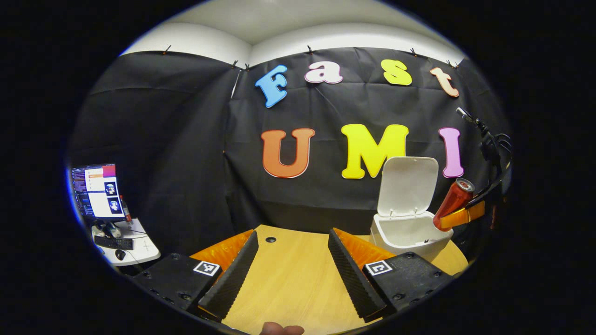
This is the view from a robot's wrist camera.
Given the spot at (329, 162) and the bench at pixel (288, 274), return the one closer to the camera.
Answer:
The bench at pixel (288, 274)
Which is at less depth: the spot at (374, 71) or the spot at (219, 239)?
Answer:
The spot at (374, 71)
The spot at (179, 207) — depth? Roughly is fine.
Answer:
About 56 centimeters
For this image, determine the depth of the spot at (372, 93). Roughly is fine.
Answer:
About 60 centimeters
